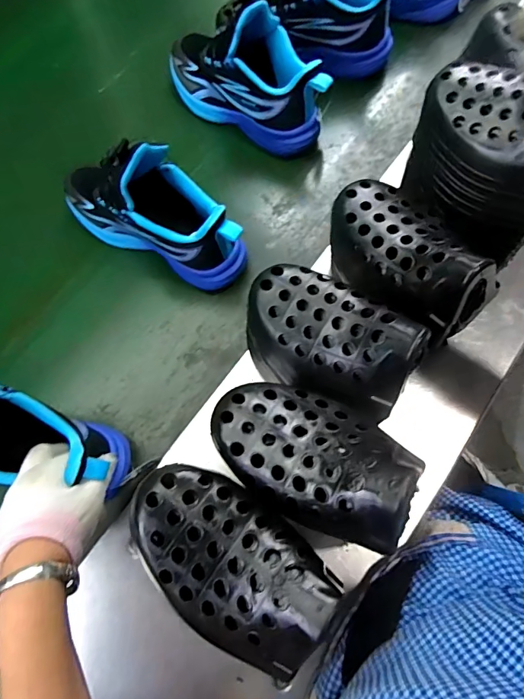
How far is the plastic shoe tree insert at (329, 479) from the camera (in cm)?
28.2
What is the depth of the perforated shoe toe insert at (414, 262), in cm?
37.1
